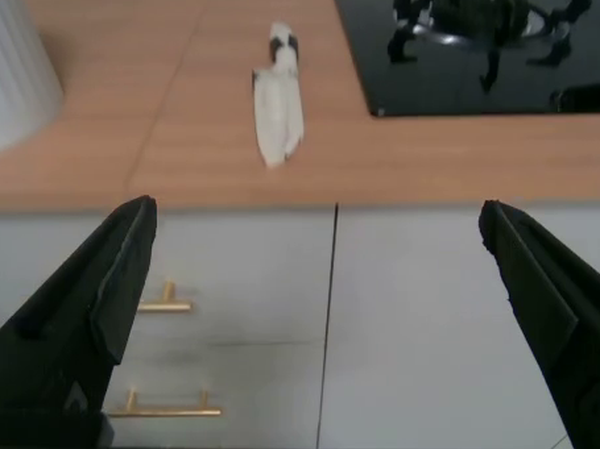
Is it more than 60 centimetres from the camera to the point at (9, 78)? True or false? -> false
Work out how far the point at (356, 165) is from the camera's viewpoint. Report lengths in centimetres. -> 35.2 centimetres
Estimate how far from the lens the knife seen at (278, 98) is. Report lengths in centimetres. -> 39.5 centimetres
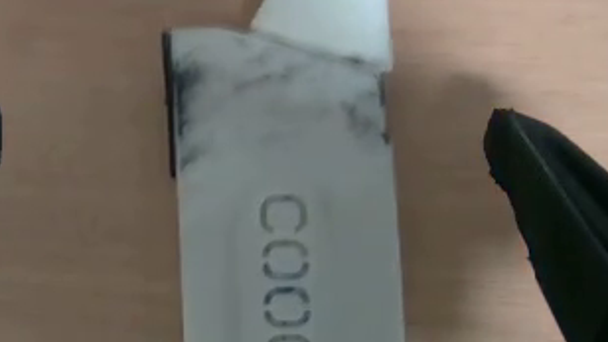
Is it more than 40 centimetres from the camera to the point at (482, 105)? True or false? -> false
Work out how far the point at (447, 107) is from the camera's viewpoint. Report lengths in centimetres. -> 16.9 centimetres
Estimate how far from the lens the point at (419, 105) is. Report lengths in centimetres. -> 16.8 centimetres
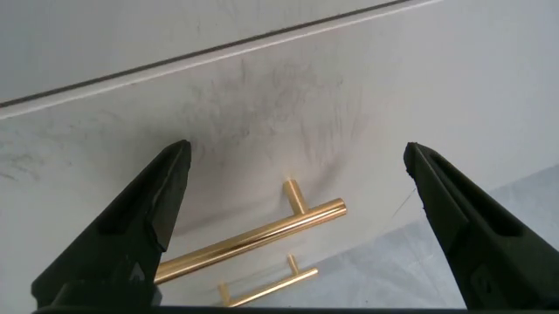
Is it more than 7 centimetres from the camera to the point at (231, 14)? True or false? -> true
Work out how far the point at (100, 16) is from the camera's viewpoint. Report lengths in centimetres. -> 9.2 centimetres
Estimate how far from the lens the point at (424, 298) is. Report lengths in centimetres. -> 56.8 centimetres
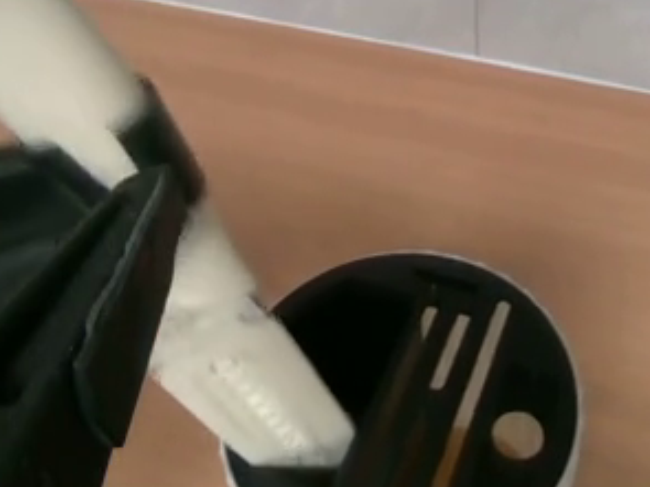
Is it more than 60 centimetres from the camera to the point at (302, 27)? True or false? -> true
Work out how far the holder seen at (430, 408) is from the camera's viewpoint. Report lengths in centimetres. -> 29.4 centimetres
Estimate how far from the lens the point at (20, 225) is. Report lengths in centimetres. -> 19.3 centimetres
